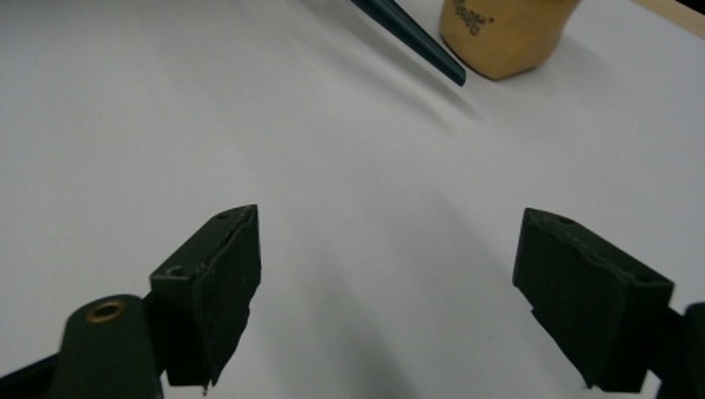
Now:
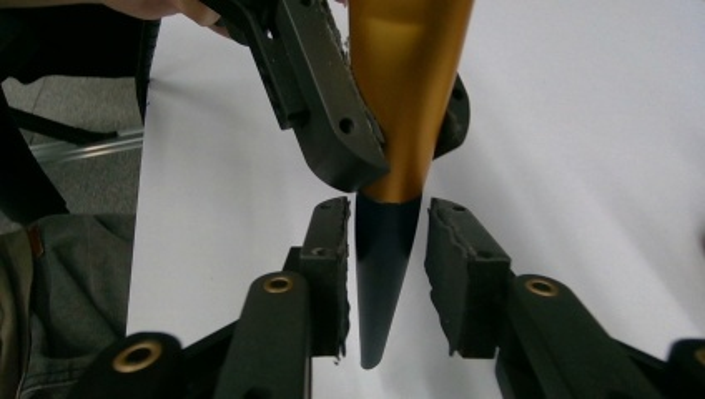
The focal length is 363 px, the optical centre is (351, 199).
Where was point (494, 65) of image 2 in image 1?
out of view
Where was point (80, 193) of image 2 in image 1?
out of view
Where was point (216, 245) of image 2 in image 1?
[46, 101]
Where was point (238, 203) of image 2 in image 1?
[63, 70]
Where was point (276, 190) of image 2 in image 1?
[101, 55]
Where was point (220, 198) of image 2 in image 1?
[42, 69]
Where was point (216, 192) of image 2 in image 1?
[37, 65]
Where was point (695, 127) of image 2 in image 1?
out of view
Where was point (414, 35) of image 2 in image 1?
moved
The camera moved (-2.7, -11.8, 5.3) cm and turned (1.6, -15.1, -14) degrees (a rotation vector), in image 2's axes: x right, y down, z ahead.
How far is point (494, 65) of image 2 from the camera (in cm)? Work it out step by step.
In image 1: out of view, so can't triangulate
Depth ≈ 29.5 cm
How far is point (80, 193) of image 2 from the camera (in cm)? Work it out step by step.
In image 1: out of view, so can't triangulate
Depth ≈ 89.0 cm
